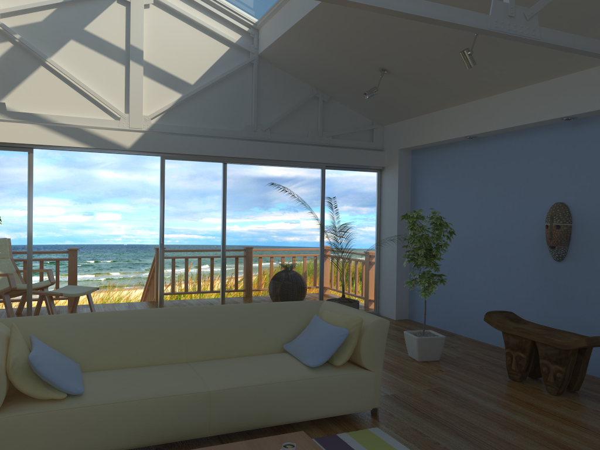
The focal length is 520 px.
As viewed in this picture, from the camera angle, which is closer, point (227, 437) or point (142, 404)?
point (142, 404)

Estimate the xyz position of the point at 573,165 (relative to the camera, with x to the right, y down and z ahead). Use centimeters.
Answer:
(242, -52, 458)

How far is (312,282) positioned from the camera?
6.62 meters

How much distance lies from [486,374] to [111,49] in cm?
496

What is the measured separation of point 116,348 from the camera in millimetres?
3292

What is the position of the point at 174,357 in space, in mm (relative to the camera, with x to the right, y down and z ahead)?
(-829, 872, 3428)

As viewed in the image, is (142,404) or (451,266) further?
(451,266)

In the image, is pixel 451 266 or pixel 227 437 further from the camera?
pixel 451 266

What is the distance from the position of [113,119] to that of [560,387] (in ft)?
16.2

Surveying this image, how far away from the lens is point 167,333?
3448 millimetres

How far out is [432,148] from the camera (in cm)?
636

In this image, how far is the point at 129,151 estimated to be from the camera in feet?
18.6

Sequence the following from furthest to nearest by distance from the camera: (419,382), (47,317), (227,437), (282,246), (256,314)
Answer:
(282,246) → (419,382) → (256,314) → (47,317) → (227,437)

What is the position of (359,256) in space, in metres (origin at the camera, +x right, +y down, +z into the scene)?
(0.80, 0.42, 6.95)

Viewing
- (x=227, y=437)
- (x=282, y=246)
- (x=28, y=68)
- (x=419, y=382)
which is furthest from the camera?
(x=282, y=246)

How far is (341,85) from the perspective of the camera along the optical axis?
6245 mm

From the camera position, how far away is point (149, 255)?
12.1 m

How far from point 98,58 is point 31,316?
3.32m

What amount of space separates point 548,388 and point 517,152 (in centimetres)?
233

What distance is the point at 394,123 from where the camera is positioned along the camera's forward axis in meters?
6.77

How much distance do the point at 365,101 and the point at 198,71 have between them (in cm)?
204

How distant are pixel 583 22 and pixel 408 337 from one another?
2.93 metres

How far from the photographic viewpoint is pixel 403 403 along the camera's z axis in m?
3.67
